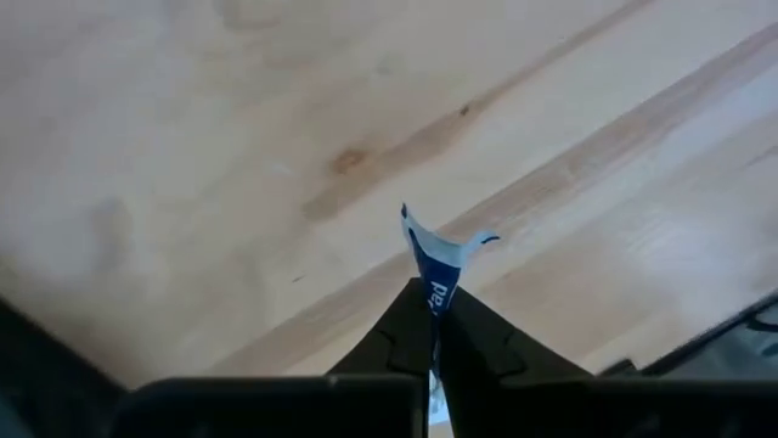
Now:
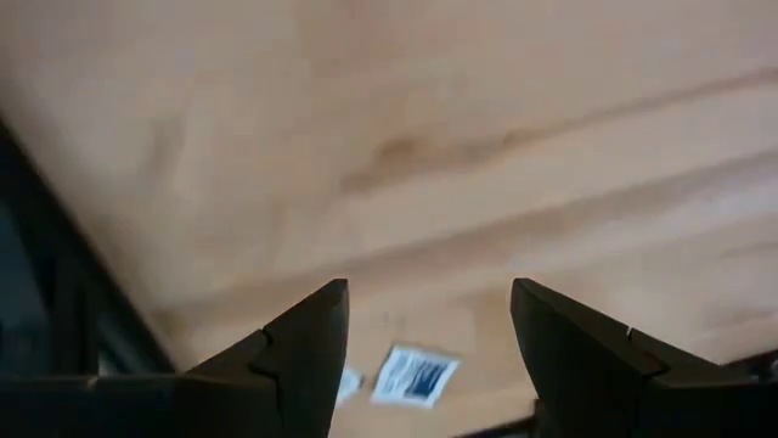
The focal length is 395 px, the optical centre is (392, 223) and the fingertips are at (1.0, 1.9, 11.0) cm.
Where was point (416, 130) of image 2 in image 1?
[363, 133]
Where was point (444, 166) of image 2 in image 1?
[407, 161]
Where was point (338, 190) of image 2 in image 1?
[303, 220]
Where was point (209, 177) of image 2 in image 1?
[165, 247]
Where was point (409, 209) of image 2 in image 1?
[386, 218]
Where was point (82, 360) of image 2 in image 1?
out of view
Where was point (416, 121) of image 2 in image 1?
[360, 122]
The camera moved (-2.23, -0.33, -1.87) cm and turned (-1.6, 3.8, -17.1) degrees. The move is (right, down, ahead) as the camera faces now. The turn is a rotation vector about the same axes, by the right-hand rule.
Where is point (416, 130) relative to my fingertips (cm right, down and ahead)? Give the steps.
Match in image 1: (363, 133)
Lens distortion: small
With the camera's turn undone = (363, 133) rotated by (1.6, -3.8, 17.1) degrees = (366, 112)
Shift in x = 366 - 416 = -50 px
Pixels from centre = 366 - 392 = -26 px
Depth = (focal length * move right - pixels from centre * move ahead) / shift = (395 * (-2.23) - (-26) * (-1.87)) / (-50) = (-880.85 - 48.62) / (-50) = -929.47 / (-50) = 18.6 cm
Right of the camera = (x - centre x) * depth / focal length = (416 - 392) * 18.6 / 395 = 1.1 cm
Down from the camera = (y - centre y) * depth / focal length = (130 - 223) * 18.6 / 395 = -4.4 cm
From the fingertips = (right, down, depth) - fingertips = (1.1, -4.4, 18.6) - (1.0, 1.9, 11.0) = (0.1, -6.3, 7.6) cm
Would the fingertips close on that exact spot? no
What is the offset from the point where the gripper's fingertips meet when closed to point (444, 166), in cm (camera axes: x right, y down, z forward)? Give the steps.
Match in image 1: (407, 161)
Lens distortion: small
With the camera's turn undone = (407, 161) rotated by (1.6, -3.8, 17.1) degrees = (400, 153)
Shift in x = 400 - 444 = -44 px
Pixels from centre = 400 - 392 = 8 px
Depth = (focal length * move right - pixels from centre * move ahead) / shift = (395 * (-2.23) - 8 * (-1.87)) / (-44) = (-880.85 - (-14.96)) / (-44) = -865.89 / (-44) = 19.7 cm
Right of the camera = (x - centre x) * depth / focal length = (444 - 392) * 19.7 / 395 = 2.6 cm
Down from the camera = (y - centre y) * depth / focal length = (166 - 223) * 19.7 / 395 = -2.8 cm
From the fingertips = (right, down, depth) - fingertips = (2.6, -2.8, 19.7) - (1.0, 1.9, 11.0) = (1.6, -4.7, 8.7) cm
Would the fingertips close on that exact spot? no
